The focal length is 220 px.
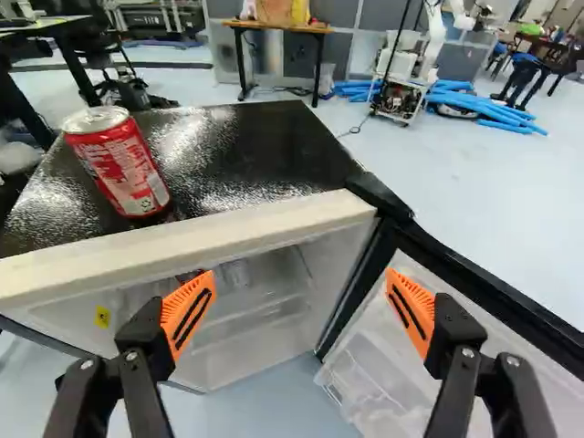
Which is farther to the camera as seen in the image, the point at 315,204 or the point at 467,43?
the point at 467,43

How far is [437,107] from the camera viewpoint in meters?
2.696

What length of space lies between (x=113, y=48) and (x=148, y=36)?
10.513 ft

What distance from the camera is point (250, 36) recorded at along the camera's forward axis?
2614 millimetres

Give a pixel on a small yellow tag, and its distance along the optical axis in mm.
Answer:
(102, 316), 316 mm

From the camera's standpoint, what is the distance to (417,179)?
70.05 inches

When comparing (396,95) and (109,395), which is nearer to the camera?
(109,395)

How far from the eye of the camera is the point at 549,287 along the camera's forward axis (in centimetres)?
116.7

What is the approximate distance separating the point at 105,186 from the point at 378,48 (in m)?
3.430

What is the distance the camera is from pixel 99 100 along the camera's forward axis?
1.851 meters

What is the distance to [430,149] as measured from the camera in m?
2.142

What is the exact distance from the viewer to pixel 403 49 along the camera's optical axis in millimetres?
2215

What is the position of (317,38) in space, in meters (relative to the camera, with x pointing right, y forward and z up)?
(0.182, 2.349, 2.056)

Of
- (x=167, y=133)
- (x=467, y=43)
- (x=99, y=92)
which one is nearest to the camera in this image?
(x=167, y=133)

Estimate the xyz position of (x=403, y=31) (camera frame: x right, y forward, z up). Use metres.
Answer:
(1.033, 2.136, 1.962)

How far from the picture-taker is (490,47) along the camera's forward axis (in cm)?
262.7

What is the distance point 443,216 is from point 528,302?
4.947ft

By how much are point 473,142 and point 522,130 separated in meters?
0.848
